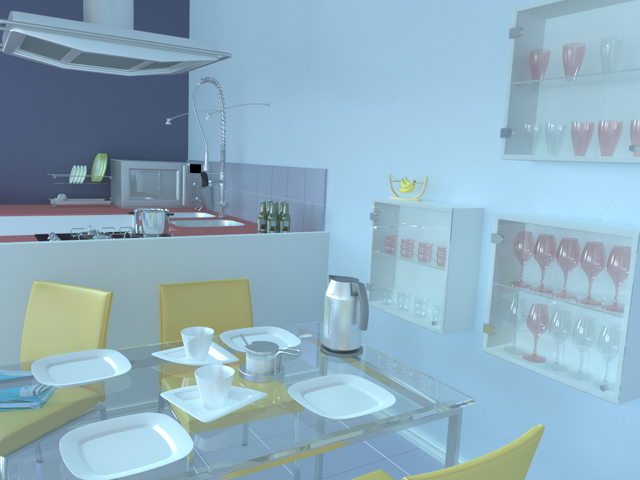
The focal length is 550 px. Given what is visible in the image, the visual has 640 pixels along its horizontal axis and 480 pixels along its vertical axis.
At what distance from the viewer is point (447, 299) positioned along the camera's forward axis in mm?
1946

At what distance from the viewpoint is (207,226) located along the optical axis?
3.25 meters

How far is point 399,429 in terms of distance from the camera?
4.30 feet

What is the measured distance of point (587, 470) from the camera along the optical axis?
1682 millimetres

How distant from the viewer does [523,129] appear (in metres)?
1.64

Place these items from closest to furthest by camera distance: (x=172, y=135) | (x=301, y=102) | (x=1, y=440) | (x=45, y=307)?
(x=1, y=440), (x=45, y=307), (x=301, y=102), (x=172, y=135)

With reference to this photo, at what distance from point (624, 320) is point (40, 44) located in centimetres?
236

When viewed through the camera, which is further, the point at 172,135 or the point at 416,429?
the point at 172,135

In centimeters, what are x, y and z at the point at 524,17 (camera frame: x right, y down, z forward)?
(60, -65, 162)

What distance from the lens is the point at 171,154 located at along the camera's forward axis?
4.56 metres

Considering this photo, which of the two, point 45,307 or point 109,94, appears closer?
point 45,307

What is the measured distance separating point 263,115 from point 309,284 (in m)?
1.20

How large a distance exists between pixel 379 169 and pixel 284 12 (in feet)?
4.21

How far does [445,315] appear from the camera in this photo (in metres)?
1.95

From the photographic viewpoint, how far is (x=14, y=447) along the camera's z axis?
1066 mm

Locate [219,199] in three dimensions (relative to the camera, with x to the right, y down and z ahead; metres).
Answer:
(-0.67, -0.27, 3.69)

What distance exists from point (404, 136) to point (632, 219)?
101 cm

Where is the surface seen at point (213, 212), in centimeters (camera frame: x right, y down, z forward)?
(-79, -21, 410)

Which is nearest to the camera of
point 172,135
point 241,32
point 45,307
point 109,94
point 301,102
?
point 45,307

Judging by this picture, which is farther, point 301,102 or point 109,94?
point 109,94

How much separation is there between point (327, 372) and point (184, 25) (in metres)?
3.78

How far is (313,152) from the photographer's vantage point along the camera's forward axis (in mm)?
2947

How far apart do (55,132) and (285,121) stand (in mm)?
1960
